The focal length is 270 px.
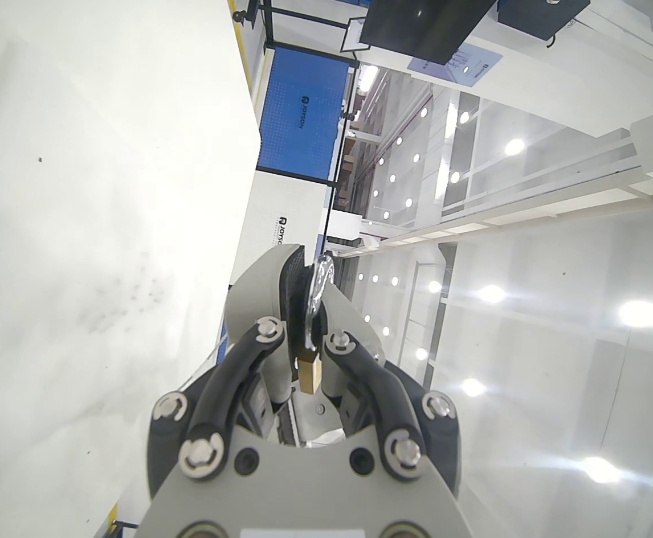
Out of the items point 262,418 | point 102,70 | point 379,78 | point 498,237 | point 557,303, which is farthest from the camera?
point 379,78

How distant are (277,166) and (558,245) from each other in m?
3.922

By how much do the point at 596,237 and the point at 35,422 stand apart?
16.044ft

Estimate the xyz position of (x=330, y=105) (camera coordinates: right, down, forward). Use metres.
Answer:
(0.048, -1.815, 3.005)

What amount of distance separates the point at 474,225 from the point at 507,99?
6.266ft

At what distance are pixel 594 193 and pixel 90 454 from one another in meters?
4.448

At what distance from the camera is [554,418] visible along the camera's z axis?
3465 mm

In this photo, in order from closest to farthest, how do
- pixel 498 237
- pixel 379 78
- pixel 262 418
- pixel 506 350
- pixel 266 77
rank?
pixel 262 418, pixel 266 77, pixel 506 350, pixel 498 237, pixel 379 78

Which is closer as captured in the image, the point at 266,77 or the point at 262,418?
the point at 262,418

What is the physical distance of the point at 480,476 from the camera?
407.7 centimetres

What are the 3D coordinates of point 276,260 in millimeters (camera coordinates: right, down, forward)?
(-22, -4, 119)

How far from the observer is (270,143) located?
2.992 meters

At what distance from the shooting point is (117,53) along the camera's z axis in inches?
5.64

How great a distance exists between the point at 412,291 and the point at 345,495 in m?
6.099

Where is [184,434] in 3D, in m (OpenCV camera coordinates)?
(-0.036, 0.042, 0.065)

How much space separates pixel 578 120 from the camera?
3.065 meters

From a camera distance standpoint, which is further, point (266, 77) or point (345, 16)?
point (266, 77)

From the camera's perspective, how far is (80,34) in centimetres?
11.5

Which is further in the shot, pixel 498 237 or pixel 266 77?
pixel 498 237

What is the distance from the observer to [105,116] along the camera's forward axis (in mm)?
148

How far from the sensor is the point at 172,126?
22.9cm

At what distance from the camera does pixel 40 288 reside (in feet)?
0.423

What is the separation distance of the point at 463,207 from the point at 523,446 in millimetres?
3664
